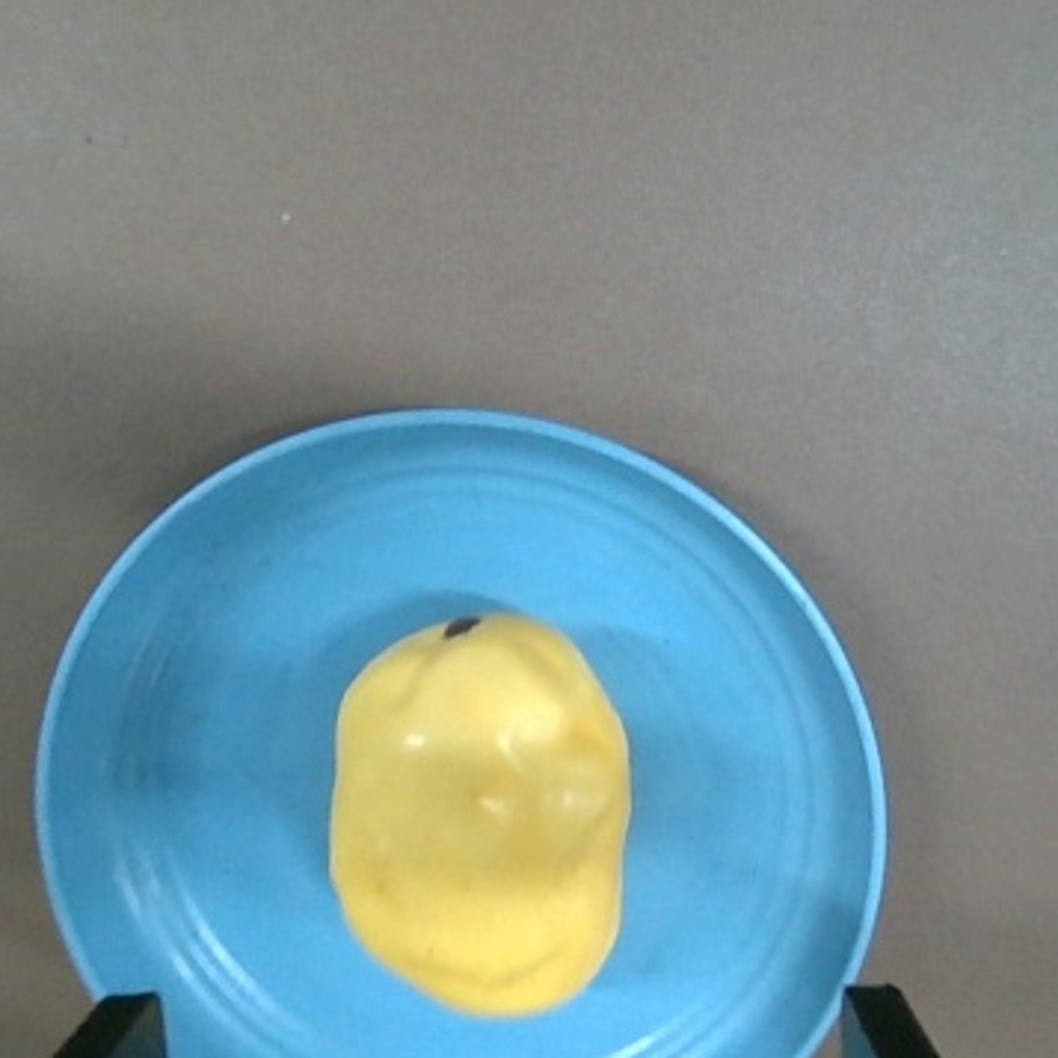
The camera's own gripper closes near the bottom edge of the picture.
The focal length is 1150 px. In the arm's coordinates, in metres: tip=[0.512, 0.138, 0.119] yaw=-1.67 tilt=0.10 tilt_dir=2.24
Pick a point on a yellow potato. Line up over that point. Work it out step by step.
Yellow potato: at (475, 810)
Going straight down, the gripper lands at: (549, 837)
Error right in the image ≈ -0.015 m
Error up in the image ≈ 0.007 m
Image right, in the arm's axes = (cos(yaw), sin(yaw)) = (cos(-1.67), sin(-1.67)) = (-0.099, -0.995)
Image up, in the arm's axes = (-sin(yaw), cos(yaw)) = (0.995, -0.099)
Move = error right × image right + error up × image up = -0.015 × (-0.099, -0.995) + 0.007 × (0.995, -0.099) = (0.008, 0.014) m
New position = tip + move = (0.512, 0.138) + (0.008, 0.014) = (0.520, 0.152) m
Distance to move = √(0.008² + 0.014²) = 0.016 m
Lined up before moving (within 0.02 m)? 0.016 < 0.02, so yes
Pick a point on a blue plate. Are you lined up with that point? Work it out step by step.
Blue plate: at (161, 774)
Going straight down, the gripper lands at: (549, 837)
Error right in the image ≈ -0.098 m
Error up in the image ≈ -0.002 m
Image right, in the arm's axes = (cos(yaw), sin(yaw)) = (cos(-1.67), sin(-1.67)) = (-0.099, -0.995)
Image up, in the arm's axes = (-sin(yaw), cos(yaw)) = (0.995, -0.099)
Move = error right × image right + error up × image up = -0.098 × (-0.099, -0.995) + (-0.002) × (0.995, -0.099) = (0.008, 0.098) m
New position = tip + move = (0.512, 0.138) + (0.008, 0.098) = (0.520, 0.236) m
Distance to move = √(0.008² + 0.098²) = 0.098 m
Lined up (within 0.02 m)? 0.098 ≥ 0.02, so no
